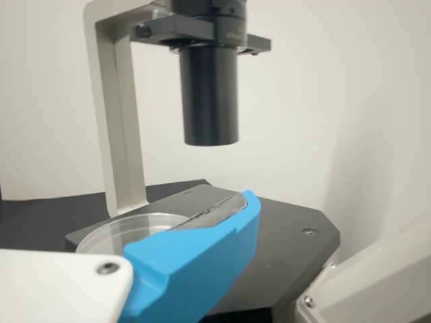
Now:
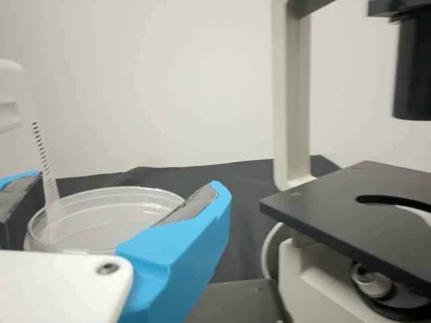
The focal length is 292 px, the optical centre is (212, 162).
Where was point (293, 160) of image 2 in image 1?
[123, 188]
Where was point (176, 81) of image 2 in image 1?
[36, 103]
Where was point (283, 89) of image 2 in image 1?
[105, 113]
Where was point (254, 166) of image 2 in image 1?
hidden
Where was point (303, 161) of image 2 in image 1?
[135, 188]
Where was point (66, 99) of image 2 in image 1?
out of view
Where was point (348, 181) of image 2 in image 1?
[174, 205]
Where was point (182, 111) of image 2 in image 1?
[46, 137]
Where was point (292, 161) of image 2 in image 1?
[121, 188]
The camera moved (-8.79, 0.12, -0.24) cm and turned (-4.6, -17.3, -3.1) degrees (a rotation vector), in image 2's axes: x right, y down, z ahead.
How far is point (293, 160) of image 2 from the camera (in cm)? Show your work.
In image 1: (123, 188)
Lens distortion: small
With the camera's turn undone = (123, 188) rotated by (4.6, 17.3, 3.1) degrees = (213, 161)
Shift in x = 213 − 293 = -80 px
Pixels from centre = 213 − 212 = 1 px
Depth = (focal length × move right − pixels from centre × move ahead) / shift = (292 × (-8.79) − 1 × (-0.24)) / (-80) = (-2566.68 − (-0.24)) / (-80) = -2566.44 / (-80) = 32.1 cm
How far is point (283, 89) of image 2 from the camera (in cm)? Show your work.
In image 1: (105, 113)
Lens distortion: small
With the camera's turn undone = (105, 113) rotated by (4.6, 17.3, 3.1) degrees = (200, 89)
Shift in x = 200 − 283 = -83 px
Pixels from centre = 200 − 212 = -12 px
Depth = (focal length × move right − pixels from centre × move ahead) / shift = (292 × (-8.79) − (-12) × (-0.24)) / (-83) = (-2566.68 − 2.88) / (-83) = -2569.56 / (-83) = 31.0 cm
